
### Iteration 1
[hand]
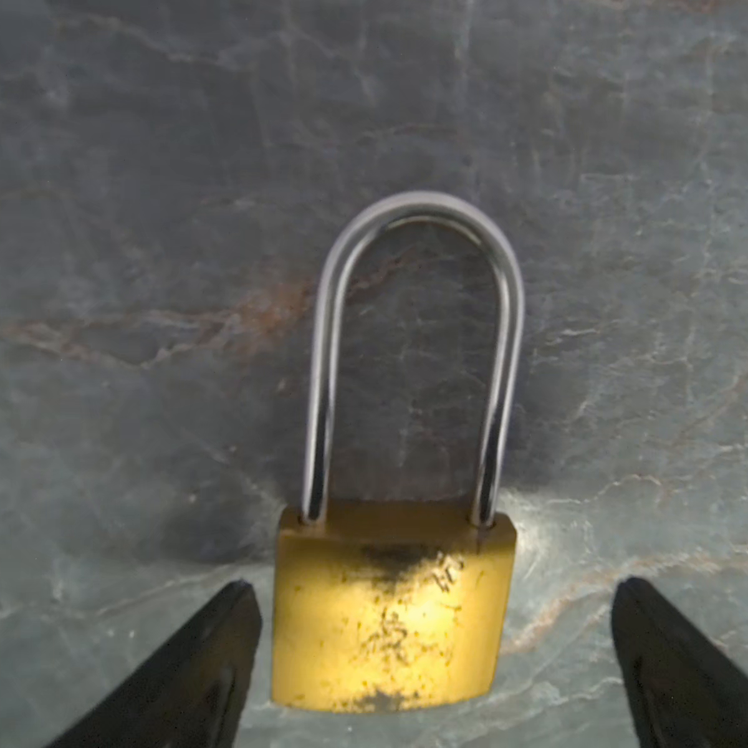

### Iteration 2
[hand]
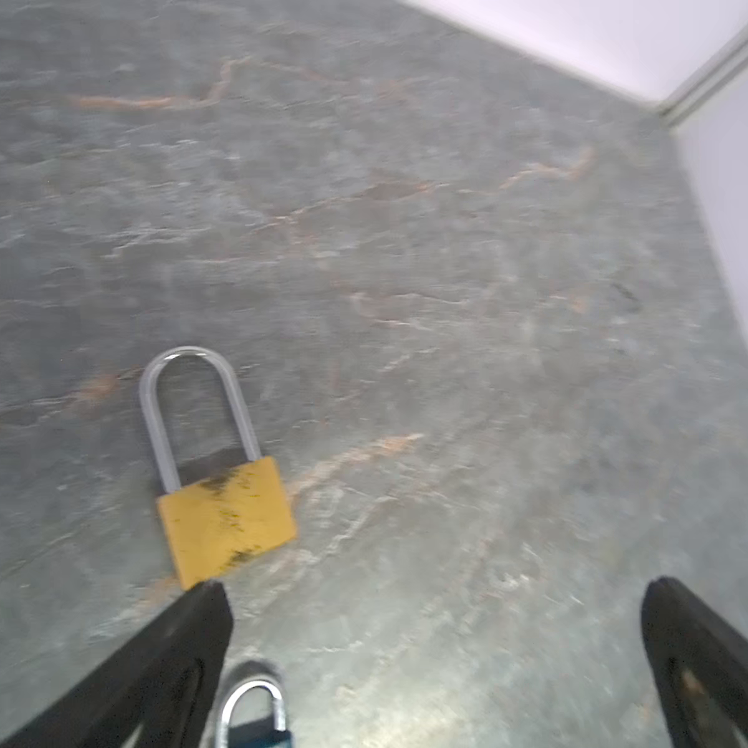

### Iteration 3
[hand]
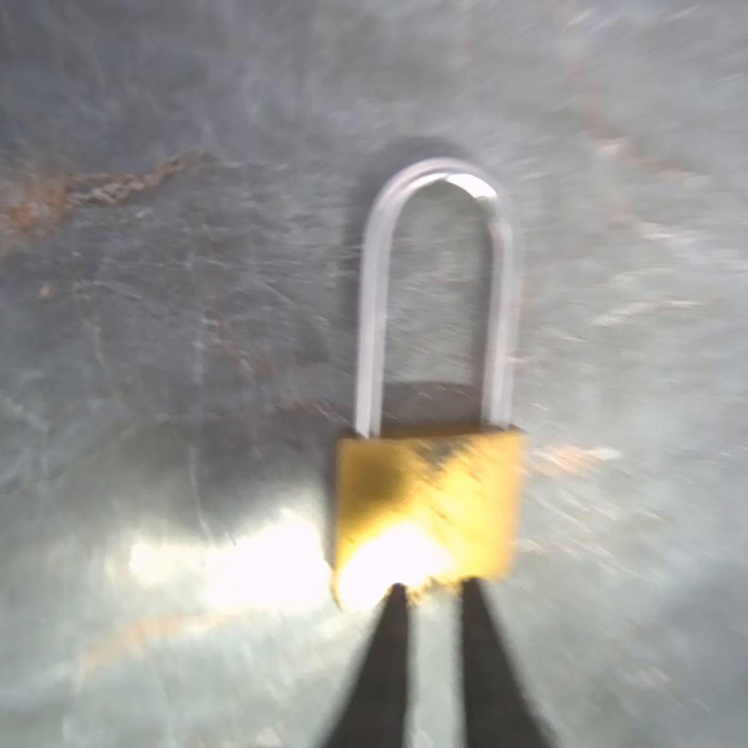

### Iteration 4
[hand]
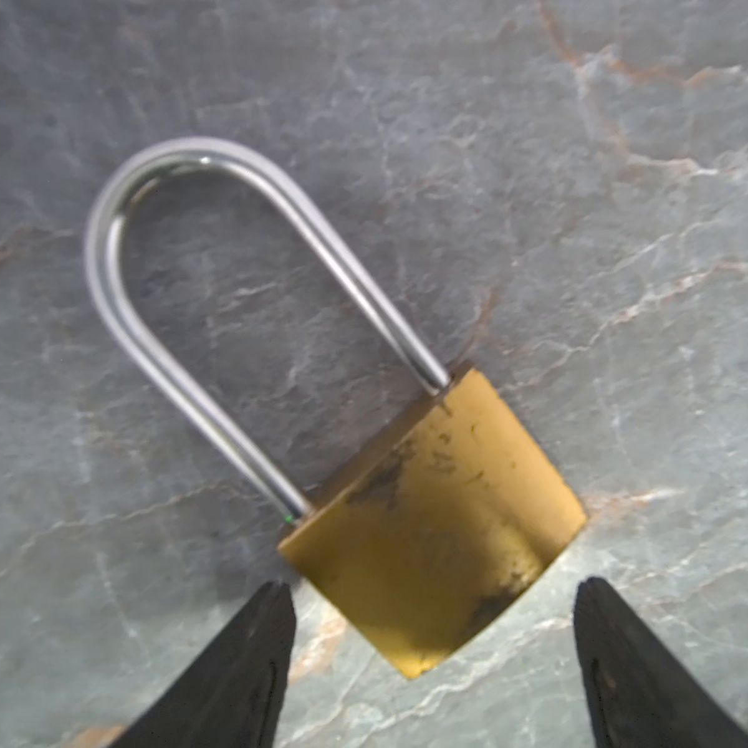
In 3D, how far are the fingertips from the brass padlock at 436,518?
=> 2.2 centimetres
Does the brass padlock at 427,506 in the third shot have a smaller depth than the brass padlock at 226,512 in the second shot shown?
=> yep
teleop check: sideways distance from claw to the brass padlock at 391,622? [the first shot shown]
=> 0.7 centimetres to the left
